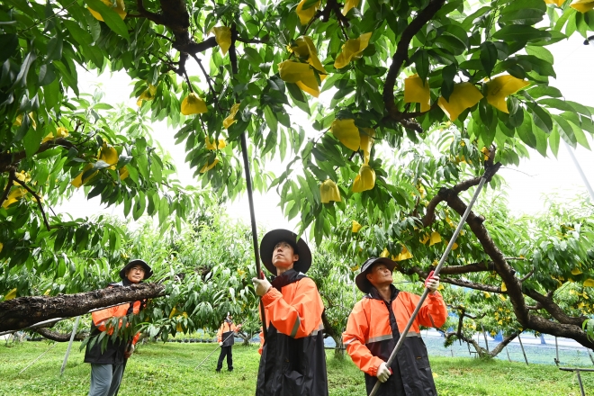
(1) Relative to the camera, is the spot at pixel column 32, row 33 nearer than the black wide-brim hat at column 291, row 240?
Solution: Yes
(2) how far between the spot at pixel column 366, row 333 and the black wide-brim hat at column 291, row 240
Roughly is fine. Reply in plain English.
Solution: The Euclidean distance from the spot at pixel column 366, row 333 to the black wide-brim hat at column 291, row 240 measures 3 feet.
(3) Depth estimate for the spot at pixel column 510, row 110, please. Roughly is fine. Reply in plain English.
Solution: The z-distance from the camera to the spot at pixel column 510, row 110 is 5 feet.
(4) In terms of distance from the camera, does the spot at pixel column 366, row 333 exceed the spot at pixel column 100, row 183?
Solution: Yes
(5) Distance from the spot at pixel column 32, row 33 to the spot at pixel column 510, row 110? Roughly is fine. Reply in plain English.
Solution: Measured point to point, the spot at pixel column 510, row 110 and the spot at pixel column 32, row 33 are 6 feet apart.
